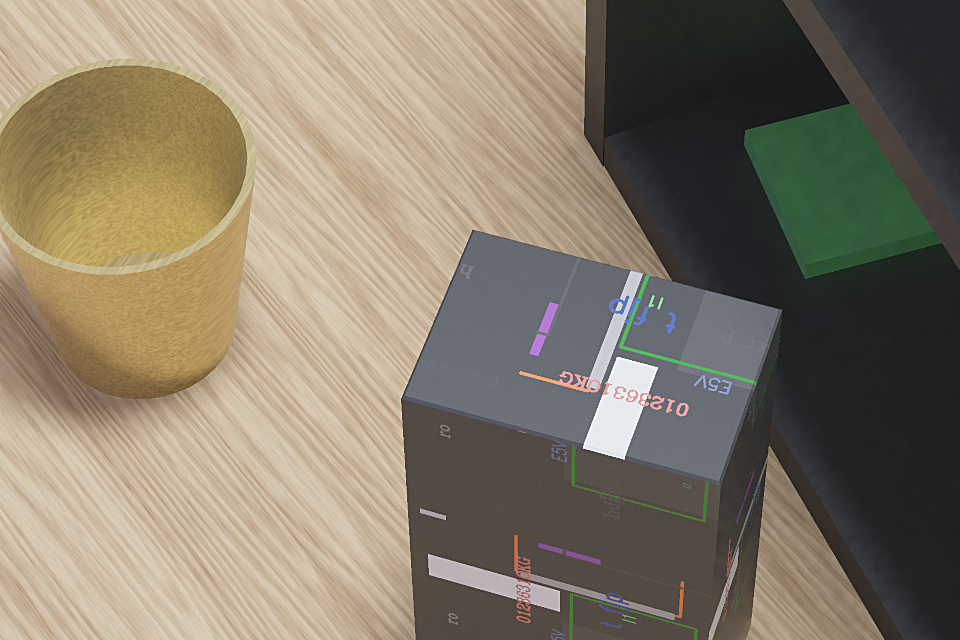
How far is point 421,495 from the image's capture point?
0.966 meters

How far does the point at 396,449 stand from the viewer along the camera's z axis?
1128 mm

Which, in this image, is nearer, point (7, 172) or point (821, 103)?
point (7, 172)

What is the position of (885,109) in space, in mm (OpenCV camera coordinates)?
(112, -58, 921)

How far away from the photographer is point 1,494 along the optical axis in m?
1.120

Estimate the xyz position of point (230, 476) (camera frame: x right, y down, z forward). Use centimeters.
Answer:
(-8.4, 5.2, 112.3)

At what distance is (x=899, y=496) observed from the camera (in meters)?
1.095

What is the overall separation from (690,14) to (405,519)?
0.657 feet

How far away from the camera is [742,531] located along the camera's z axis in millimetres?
991

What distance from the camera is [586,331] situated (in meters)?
0.940

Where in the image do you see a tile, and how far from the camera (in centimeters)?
[835, 191], 115.8 centimeters

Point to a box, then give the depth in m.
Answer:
(586, 452), 0.919 m

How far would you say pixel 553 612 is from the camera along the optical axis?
0.995 meters

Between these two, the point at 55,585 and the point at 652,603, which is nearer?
the point at 652,603

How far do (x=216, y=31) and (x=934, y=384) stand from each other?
0.304m

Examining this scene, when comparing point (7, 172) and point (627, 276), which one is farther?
point (7, 172)

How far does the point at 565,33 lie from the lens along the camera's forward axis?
1234mm

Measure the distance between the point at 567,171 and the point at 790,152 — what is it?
82 millimetres

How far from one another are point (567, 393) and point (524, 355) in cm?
1.8
